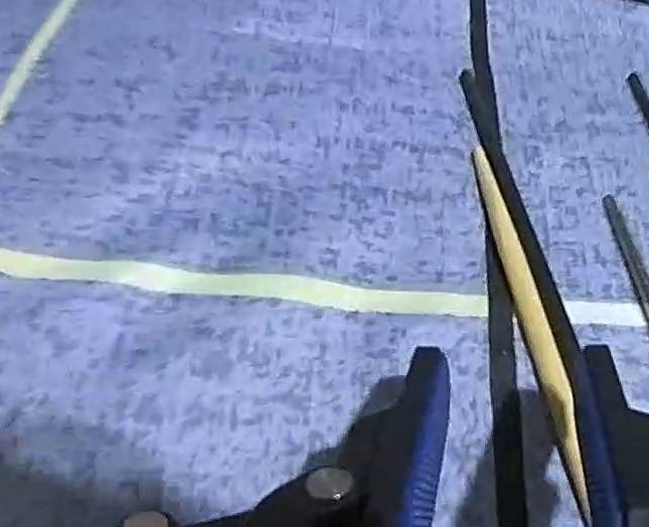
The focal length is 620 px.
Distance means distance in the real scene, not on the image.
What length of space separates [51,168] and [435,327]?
118 mm

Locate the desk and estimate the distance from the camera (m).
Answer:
(165, 119), 0.181 m

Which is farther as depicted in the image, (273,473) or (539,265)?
(539,265)

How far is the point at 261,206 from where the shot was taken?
164 mm

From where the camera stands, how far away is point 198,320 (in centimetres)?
14.5

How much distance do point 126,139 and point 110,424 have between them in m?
0.085

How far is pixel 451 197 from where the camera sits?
0.551ft

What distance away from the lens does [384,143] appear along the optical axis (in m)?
0.178

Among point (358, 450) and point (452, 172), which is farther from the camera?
point (452, 172)

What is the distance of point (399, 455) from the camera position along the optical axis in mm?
89

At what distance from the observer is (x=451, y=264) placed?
6.12 inches

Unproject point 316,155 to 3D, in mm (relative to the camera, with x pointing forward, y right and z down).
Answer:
(175, -3, -30)

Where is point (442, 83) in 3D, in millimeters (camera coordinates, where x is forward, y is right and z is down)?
(194, 37, -59)

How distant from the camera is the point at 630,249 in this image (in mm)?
157

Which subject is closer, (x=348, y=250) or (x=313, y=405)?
(x=313, y=405)

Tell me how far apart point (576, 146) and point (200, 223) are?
11.6 cm

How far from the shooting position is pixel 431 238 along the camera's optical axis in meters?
0.160

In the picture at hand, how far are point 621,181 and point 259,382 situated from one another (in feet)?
0.402
